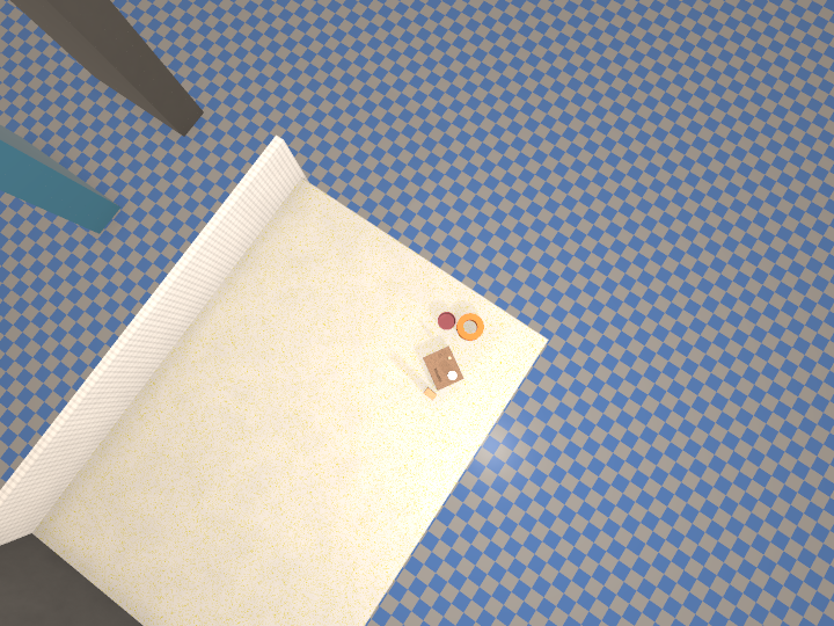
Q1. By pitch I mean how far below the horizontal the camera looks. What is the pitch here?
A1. approx. 81 deg

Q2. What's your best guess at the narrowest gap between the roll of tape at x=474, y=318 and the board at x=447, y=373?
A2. approx. 3.5 cm

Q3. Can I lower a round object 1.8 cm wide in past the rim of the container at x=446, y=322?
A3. yes

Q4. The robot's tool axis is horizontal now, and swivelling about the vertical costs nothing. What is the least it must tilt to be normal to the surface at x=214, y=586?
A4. approx. 90 deg

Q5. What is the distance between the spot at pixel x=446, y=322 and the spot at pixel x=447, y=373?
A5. approx. 11.7 cm

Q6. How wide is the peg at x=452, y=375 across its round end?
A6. approx. 2.0 cm

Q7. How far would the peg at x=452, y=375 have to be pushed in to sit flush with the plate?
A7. approx. 1.7 cm

